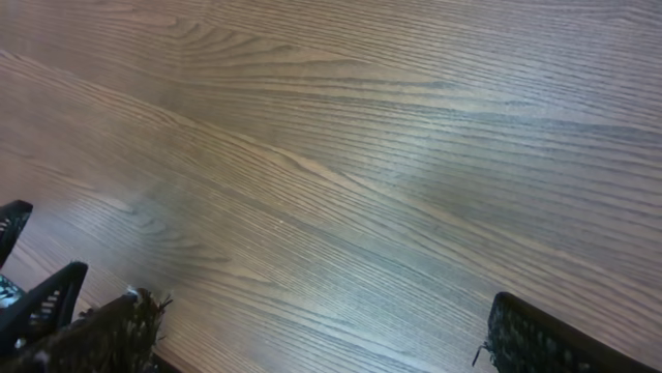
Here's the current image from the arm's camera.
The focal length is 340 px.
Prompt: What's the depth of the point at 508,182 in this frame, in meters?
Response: 0.316

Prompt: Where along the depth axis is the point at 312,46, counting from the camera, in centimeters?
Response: 37.9

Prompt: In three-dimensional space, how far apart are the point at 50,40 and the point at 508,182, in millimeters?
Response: 717

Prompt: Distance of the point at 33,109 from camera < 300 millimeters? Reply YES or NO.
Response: NO

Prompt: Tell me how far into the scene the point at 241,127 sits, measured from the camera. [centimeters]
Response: 42.4

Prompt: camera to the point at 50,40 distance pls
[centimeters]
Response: 55.4

